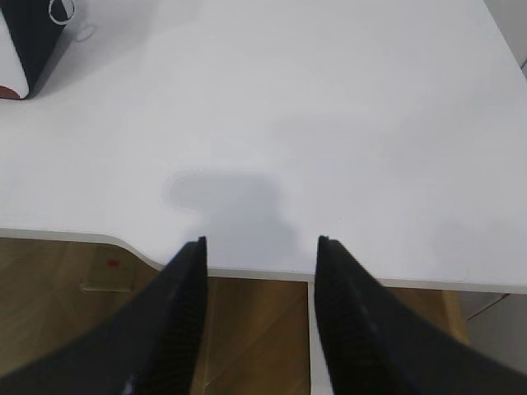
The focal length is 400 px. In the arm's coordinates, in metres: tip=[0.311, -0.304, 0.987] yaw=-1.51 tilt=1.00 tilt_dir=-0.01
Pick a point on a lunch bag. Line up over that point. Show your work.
Lunch bag: at (29, 37)
Spot straight below the gripper: (227, 367)
Gap right in the image: about -0.196 m
Gap up in the image: about 0.281 m
Image right, in the arm's axes = (cos(yaw), sin(yaw)) = (cos(-1.51), sin(-1.51)) = (0.061, -0.998)
Image up, in the arm's axes = (-sin(yaw), cos(yaw)) = (0.998, 0.061)
Move = gap right * image right + gap up * image up = -0.196 * (0.061, -0.998) + 0.281 * (0.998, 0.061) = (0.268, 0.213) m
Target = tip + move = (0.311, -0.304) + (0.268, 0.213) = (0.579, -0.091) m
Length of the move = sqrt(0.268^2 + 0.213^2) = 0.342 m
Lined up already (within 0.02 m)? 0.342 >= 0.02, so no
